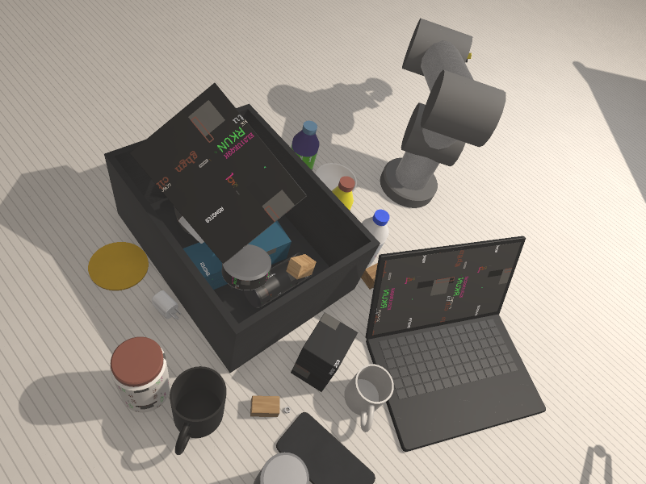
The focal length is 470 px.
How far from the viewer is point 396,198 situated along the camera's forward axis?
1098 millimetres

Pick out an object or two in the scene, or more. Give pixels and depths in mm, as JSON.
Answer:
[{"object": "charger", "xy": [165, 305], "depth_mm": 809}, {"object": "mug", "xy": [197, 403], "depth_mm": 761}, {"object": "phone", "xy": [323, 453], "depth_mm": 756}, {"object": "jar", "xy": [140, 373], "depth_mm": 636}]

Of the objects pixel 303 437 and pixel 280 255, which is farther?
pixel 280 255

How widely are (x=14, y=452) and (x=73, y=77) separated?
84.5cm

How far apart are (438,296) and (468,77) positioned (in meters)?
0.410

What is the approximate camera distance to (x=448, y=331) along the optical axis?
93.0 centimetres

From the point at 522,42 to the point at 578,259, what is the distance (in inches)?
37.71

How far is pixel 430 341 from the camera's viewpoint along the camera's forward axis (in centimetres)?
90.8

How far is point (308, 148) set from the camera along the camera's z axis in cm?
99.1

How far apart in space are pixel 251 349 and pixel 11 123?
2.418ft

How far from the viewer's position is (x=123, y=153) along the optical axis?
2.652 feet

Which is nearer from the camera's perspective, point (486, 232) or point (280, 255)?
point (280, 255)

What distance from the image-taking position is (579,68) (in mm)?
1679

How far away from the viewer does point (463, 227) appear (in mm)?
1117

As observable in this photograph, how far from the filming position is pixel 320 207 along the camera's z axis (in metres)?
0.893

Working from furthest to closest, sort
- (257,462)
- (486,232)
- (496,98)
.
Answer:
(486,232)
(496,98)
(257,462)

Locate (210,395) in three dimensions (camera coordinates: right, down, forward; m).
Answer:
(-0.187, 0.255, 0.773)

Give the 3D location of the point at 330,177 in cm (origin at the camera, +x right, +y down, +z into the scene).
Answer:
(1.8, -15.3, 110.8)
